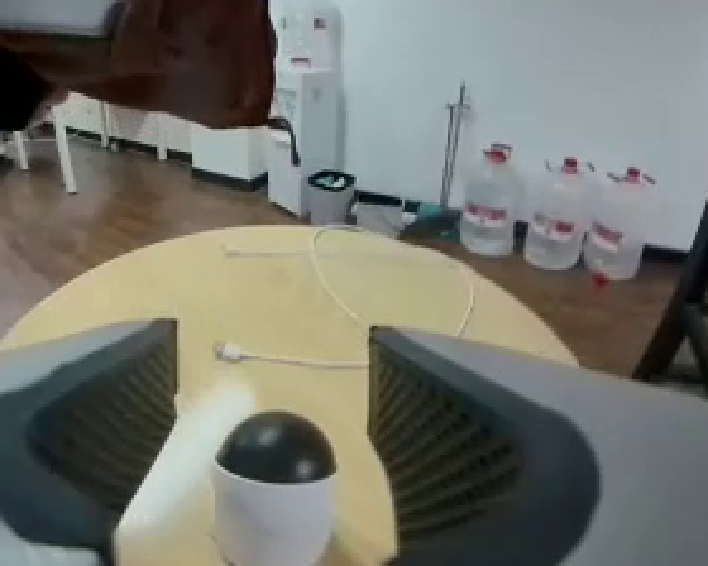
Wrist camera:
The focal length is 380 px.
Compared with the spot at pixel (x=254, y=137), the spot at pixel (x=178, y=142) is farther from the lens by 0.5 meters.
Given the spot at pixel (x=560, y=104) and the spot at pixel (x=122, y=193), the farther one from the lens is the spot at pixel (x=122, y=193).
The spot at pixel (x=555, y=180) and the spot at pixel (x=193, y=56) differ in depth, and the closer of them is the spot at pixel (x=193, y=56).
